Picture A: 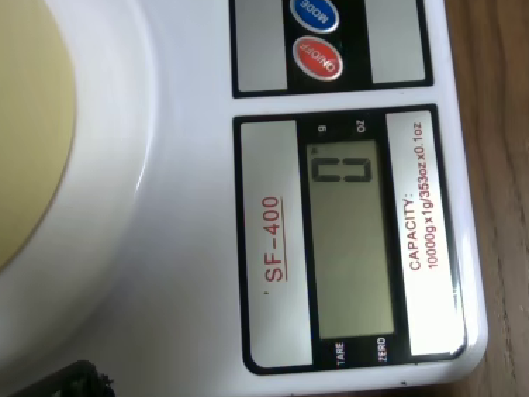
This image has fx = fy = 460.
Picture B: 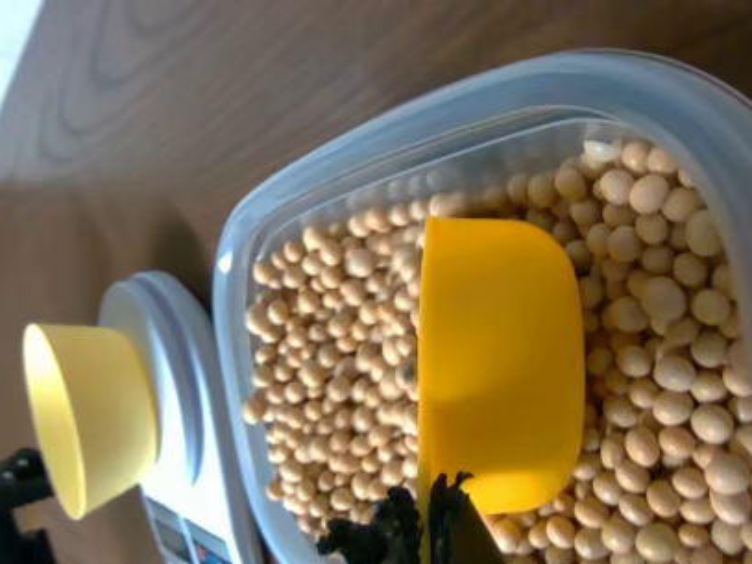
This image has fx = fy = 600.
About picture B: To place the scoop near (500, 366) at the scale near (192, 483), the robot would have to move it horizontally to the left in the image.
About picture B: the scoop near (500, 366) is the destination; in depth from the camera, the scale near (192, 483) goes closer
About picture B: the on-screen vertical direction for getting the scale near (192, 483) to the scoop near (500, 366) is up
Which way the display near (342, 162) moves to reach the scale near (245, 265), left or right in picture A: left.
